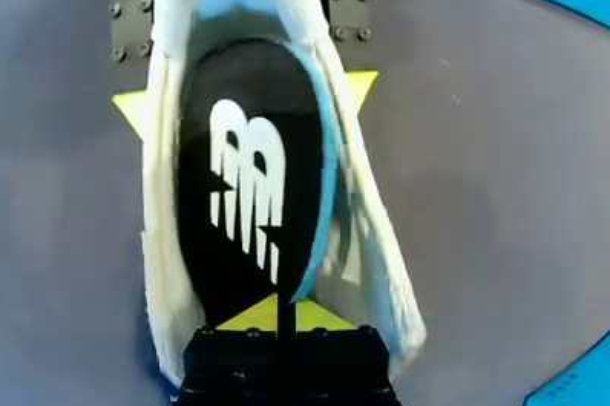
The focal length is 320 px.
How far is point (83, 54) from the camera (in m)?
0.171
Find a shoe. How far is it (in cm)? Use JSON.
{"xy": [264, 206], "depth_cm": 9.9}
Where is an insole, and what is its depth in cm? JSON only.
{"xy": [247, 176], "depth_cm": 10.0}
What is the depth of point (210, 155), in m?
0.103
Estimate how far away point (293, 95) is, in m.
0.094
